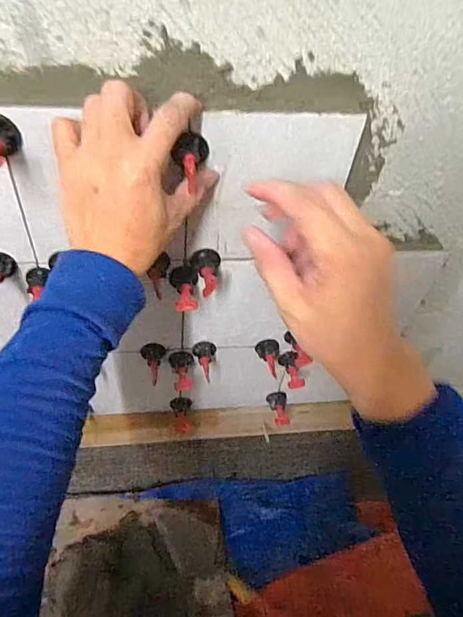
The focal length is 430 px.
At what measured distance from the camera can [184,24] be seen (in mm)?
319

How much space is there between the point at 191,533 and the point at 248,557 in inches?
4.98

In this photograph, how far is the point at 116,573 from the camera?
2.587 feet

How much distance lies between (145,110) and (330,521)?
0.878 metres

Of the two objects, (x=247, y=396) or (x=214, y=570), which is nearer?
(x=247, y=396)

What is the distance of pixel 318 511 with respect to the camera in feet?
2.994

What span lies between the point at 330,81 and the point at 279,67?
4.6 centimetres

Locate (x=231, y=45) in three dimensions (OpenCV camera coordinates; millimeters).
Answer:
(-1, -200, 334)

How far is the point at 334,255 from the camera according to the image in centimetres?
26.0

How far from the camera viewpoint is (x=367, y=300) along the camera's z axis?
0.897ft

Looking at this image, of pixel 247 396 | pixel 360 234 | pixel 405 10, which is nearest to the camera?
pixel 360 234

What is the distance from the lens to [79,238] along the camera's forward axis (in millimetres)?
323

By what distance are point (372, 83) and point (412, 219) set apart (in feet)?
0.546

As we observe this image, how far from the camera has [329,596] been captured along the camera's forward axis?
0.819 metres

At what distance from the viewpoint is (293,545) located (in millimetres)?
880

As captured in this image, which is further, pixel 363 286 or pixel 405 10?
pixel 405 10

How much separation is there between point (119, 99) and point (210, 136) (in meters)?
0.085

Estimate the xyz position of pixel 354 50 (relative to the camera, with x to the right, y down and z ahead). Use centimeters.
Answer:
(9.6, -20.3, 35.3)

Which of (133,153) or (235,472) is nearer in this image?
(133,153)

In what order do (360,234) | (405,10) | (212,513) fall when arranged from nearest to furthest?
1. (360,234)
2. (405,10)
3. (212,513)

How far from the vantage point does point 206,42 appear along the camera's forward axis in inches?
12.98

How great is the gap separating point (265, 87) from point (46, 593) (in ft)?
2.900

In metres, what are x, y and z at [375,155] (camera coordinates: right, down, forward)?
(0.135, -0.144, 0.421)
